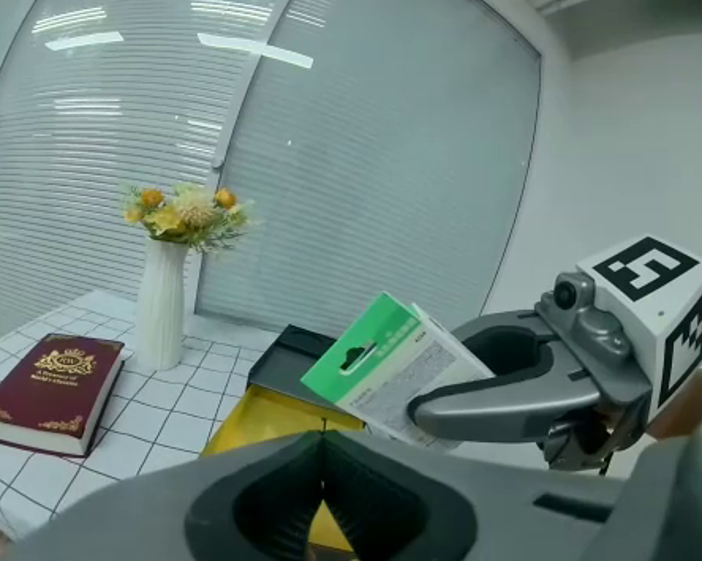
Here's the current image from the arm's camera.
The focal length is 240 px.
Comparing how far the surface at [144, 375] and the surface at [113, 438] are from the camera, the farther is the surface at [144, 375].
The surface at [489, 351] appears at a camera distance of 6.3 in.
The 3D distance between the surface at [160, 258] and the surface at [113, 438] comes to 11.0 in.
The depth at the surface at [157, 430] is 8.7 in.
Given the surface at [334, 285] and the surface at [160, 258], the farther one from the lens is the surface at [334, 285].
In this image, the depth of the surface at [160, 373] is roughly 12.9 in.
The Euclidean distance from the surface at [160, 373] to the surface at [334, 285] measures 21.5 in.
